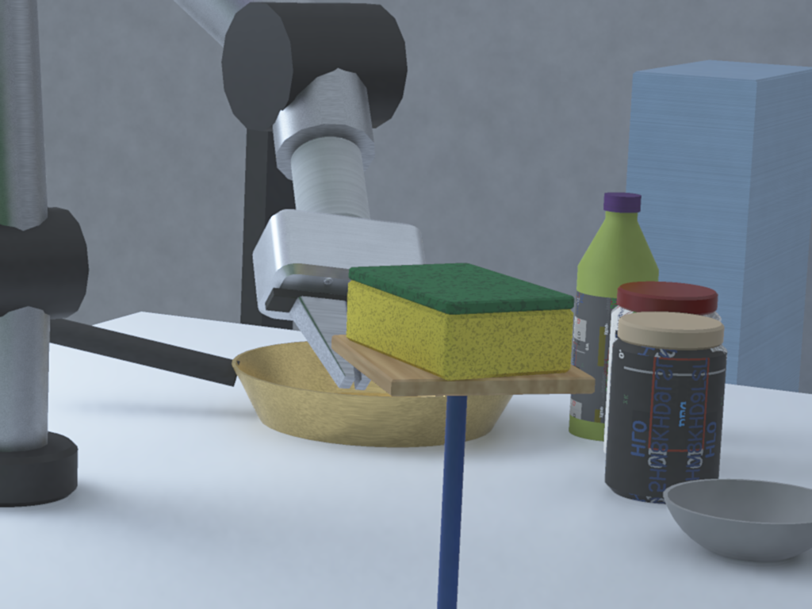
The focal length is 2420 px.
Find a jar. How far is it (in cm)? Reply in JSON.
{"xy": [664, 404], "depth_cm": 173.4}
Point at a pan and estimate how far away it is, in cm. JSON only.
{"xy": [292, 403], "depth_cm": 189.1}
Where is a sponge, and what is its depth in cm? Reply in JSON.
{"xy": [460, 320], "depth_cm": 109.8}
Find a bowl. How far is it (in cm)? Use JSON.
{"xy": [744, 507], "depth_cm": 168.0}
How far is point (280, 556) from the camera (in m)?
1.57
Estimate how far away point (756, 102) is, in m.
3.76
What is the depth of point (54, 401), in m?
2.00
